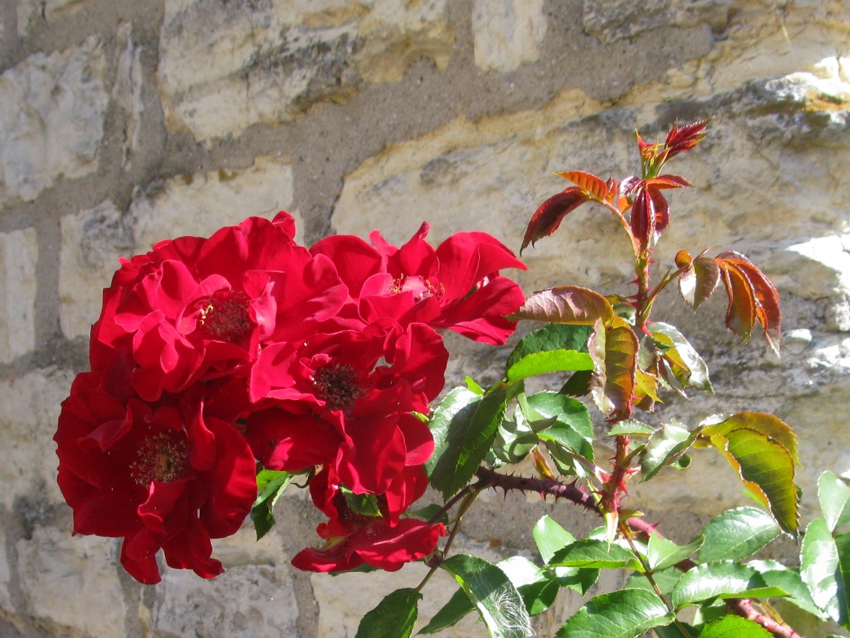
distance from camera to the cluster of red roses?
18.1 inches.
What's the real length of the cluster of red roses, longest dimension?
6.8 inches.
